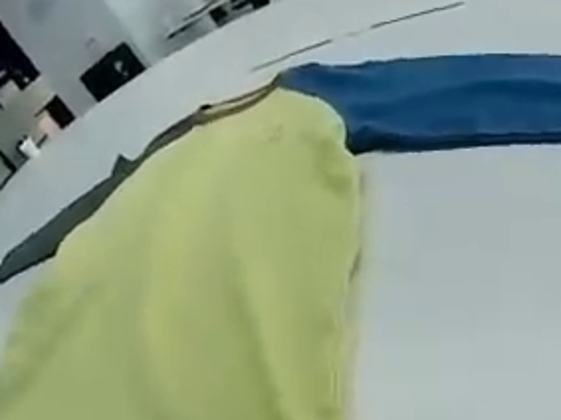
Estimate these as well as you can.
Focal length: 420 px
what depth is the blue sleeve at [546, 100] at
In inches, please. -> approximately 8.0 inches
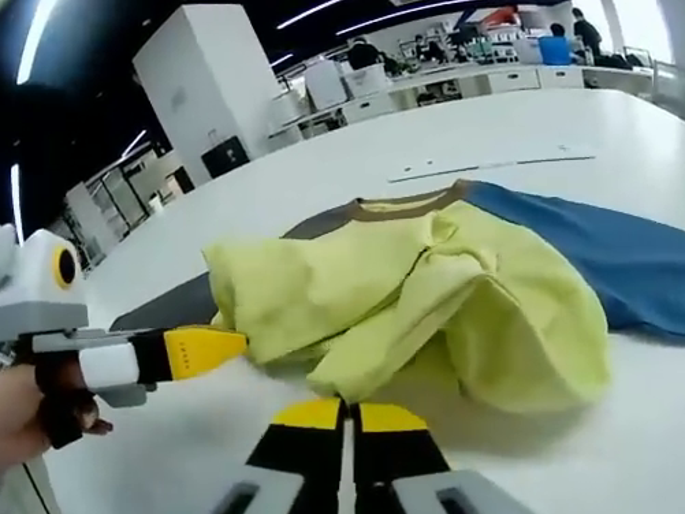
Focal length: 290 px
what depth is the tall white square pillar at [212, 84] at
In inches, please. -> approximately 81.6 inches
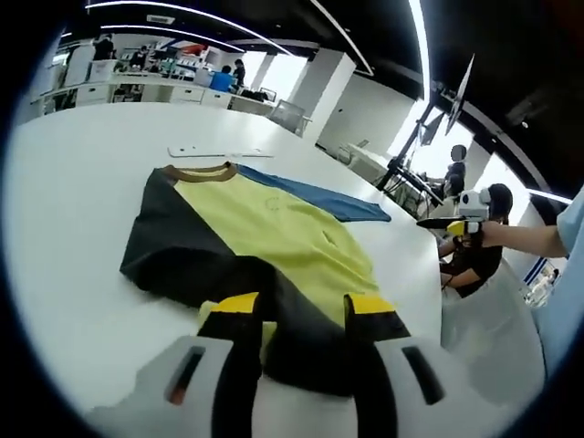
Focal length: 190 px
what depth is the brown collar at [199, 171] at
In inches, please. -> approximately 11.8 inches
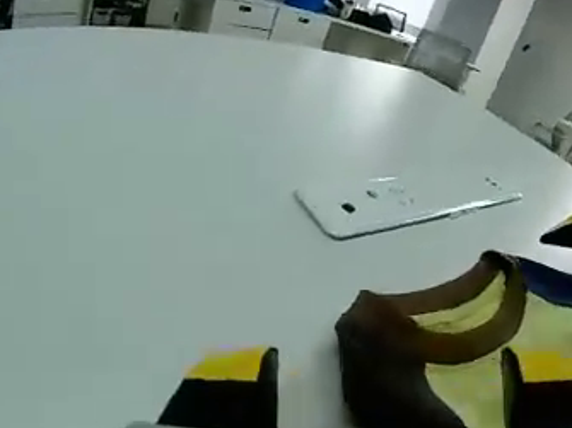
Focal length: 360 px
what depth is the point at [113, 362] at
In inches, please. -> approximately 5.2 inches
